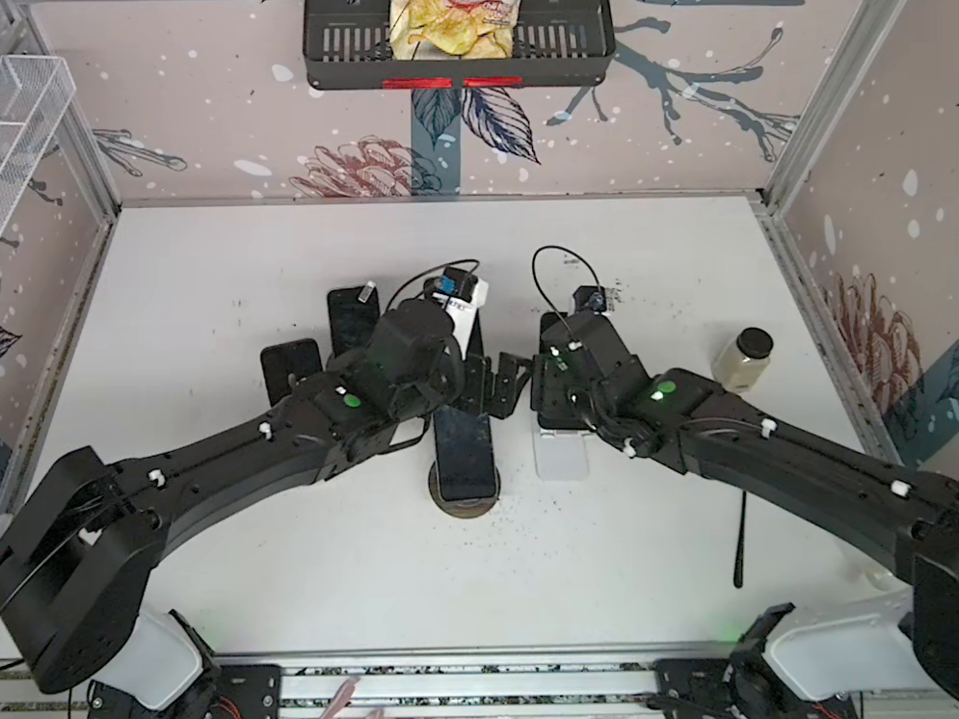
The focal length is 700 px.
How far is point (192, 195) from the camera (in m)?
1.268
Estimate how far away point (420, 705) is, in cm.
75.6
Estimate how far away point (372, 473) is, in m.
0.912
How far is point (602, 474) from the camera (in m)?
0.913
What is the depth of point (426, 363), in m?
0.637
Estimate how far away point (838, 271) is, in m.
1.114
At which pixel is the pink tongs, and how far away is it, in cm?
(335, 708), 72.3 cm
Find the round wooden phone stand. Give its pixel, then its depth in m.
(466, 509), 0.876 m
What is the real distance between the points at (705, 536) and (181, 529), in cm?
66.6
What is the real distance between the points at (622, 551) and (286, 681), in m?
0.415
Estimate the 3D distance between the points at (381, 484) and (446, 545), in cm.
11.1
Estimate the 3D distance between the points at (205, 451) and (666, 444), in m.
0.376
